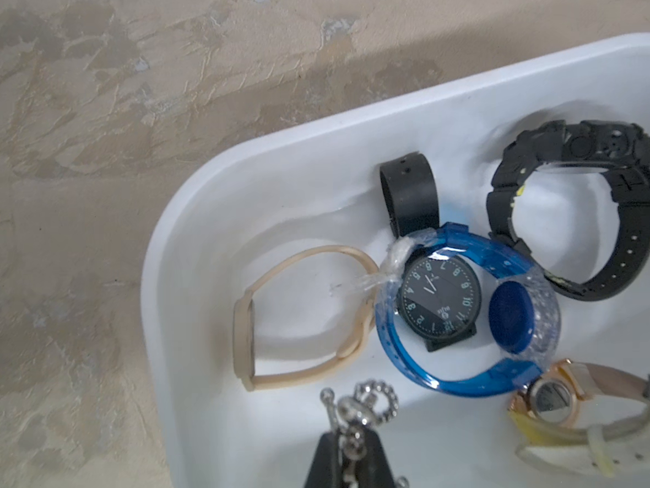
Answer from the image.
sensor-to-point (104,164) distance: 0.20 m.
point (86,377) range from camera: 0.19 m.
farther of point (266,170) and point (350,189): Point (350,189).
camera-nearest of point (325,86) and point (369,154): Point (369,154).
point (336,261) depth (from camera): 0.19 m.
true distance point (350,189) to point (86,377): 0.15 m.
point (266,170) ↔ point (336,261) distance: 0.06 m.
